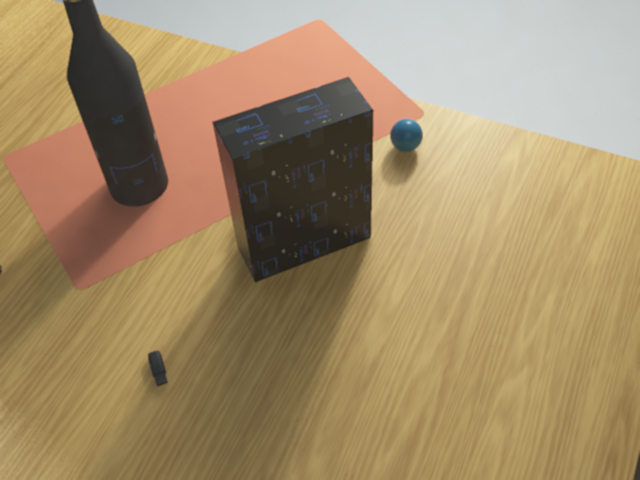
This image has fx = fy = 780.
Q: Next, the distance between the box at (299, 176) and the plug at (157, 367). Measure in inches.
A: 9.9 inches
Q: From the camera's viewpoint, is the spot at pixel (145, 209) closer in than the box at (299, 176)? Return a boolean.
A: false
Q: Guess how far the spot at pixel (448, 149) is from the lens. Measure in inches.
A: 39.9 inches
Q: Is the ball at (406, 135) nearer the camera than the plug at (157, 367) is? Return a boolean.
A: false
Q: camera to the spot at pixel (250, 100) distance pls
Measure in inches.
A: 42.8 inches
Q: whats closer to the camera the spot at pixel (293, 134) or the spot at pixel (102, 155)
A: the spot at pixel (293, 134)
